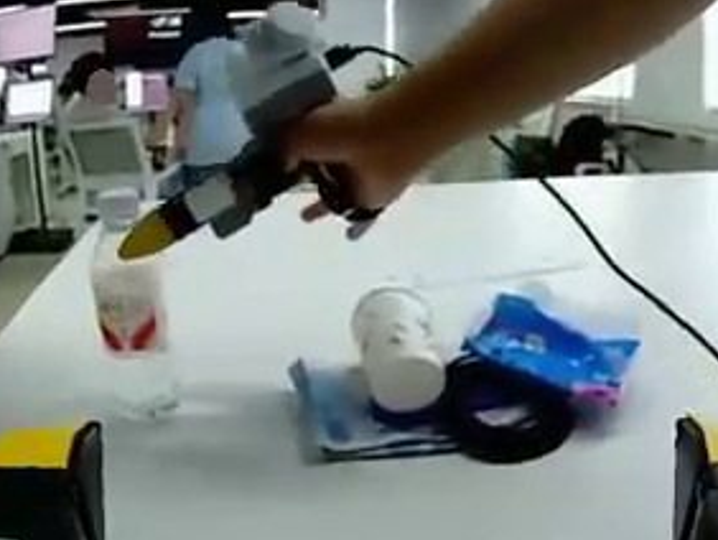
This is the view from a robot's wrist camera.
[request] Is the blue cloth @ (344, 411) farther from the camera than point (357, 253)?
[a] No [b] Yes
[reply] [a] No
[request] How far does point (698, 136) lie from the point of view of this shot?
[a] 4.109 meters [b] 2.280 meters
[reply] [b] 2.280 meters
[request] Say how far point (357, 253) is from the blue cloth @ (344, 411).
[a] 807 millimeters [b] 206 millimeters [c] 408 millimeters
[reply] [c] 408 millimeters
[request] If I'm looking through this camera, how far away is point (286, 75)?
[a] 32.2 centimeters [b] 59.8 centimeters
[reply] [a] 32.2 centimeters
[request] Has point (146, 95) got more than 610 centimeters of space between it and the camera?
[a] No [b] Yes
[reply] [a] No
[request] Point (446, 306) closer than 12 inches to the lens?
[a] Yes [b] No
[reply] [b] No
